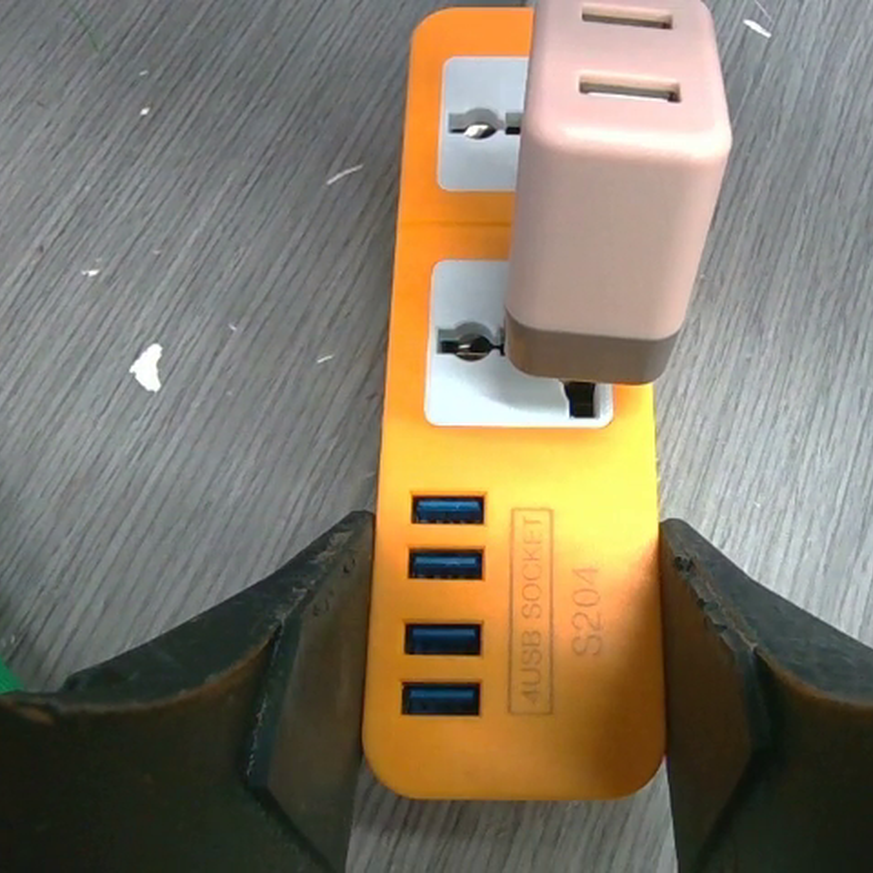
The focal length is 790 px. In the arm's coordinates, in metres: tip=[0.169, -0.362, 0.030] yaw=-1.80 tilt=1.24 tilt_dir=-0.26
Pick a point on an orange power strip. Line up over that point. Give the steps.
Orange power strip: at (517, 664)
Spot straight below the gripper: (512, 535)
Offset right in the image ≈ 0.000 m
Offset up in the image ≈ -0.025 m
Image right, in the arm's axes = (cos(yaw), sin(yaw)) = (cos(-1.80), sin(-1.80)) = (-0.227, -0.974)
Image up, in the arm's axes = (-sin(yaw), cos(yaw)) = (0.974, -0.227)
Move = offset right · image right + offset up · image up = 0.000 · (-0.227, -0.974) + (-0.025) · (0.974, -0.227) = (-0.024, 0.006) m
Goal = tip + move = (0.169, -0.362) + (-0.024, 0.006) = (0.145, -0.356) m
Distance to move = √((-0.024)² + 0.006²) = 0.025 m
Lined up already (within 0.02 m)? 0.025 ≥ 0.02, so no
